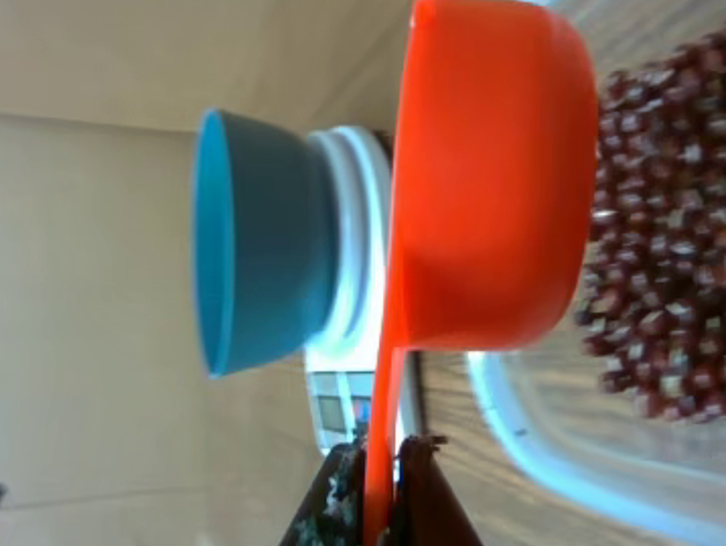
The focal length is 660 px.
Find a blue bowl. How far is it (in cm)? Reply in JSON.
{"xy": [262, 187], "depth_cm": 35.1}
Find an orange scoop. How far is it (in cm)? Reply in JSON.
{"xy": [495, 132], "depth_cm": 9.2}
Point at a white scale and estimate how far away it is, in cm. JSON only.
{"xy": [337, 350], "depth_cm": 42.7}
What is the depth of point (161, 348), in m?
1.148
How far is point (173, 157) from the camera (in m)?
1.188
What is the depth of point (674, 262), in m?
0.162
